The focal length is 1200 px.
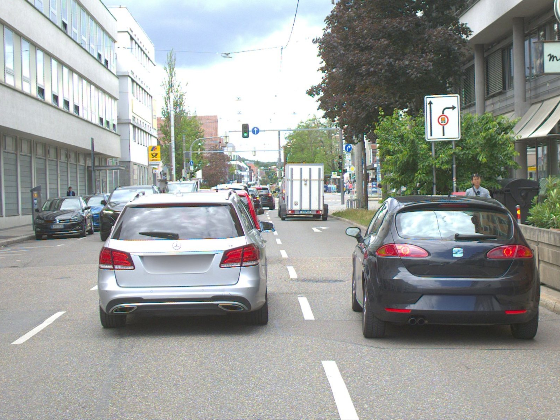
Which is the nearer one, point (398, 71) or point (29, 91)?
point (398, 71)

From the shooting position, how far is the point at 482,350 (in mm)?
11351

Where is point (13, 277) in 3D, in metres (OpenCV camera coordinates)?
(-5.11, 1.27, 22.97)

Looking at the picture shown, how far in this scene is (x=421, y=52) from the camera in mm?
39121

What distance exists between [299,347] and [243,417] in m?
3.51

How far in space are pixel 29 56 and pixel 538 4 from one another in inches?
831

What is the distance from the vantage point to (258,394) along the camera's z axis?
29.1 ft

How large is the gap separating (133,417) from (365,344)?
14.0ft

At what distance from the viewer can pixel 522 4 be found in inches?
1577

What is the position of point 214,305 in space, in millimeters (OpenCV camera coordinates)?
(-665, 960, 12104)

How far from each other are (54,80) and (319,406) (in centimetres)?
4814

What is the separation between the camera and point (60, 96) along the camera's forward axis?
2199 inches

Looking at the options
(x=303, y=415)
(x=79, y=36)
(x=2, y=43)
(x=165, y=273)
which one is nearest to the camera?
(x=303, y=415)

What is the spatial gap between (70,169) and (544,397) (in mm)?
55632

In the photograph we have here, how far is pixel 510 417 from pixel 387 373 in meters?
1.97

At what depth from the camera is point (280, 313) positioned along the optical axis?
14.7 meters

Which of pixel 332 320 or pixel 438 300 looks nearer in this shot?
pixel 438 300

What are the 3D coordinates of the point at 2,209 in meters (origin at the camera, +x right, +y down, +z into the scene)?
(-10.88, 0.00, 47.00)

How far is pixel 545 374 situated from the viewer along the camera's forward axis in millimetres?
9936

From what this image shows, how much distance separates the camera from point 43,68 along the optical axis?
5199 centimetres

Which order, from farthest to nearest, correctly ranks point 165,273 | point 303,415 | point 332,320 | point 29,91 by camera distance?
point 29,91
point 332,320
point 165,273
point 303,415

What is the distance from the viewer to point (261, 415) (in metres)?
8.11

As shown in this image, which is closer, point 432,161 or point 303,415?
point 303,415
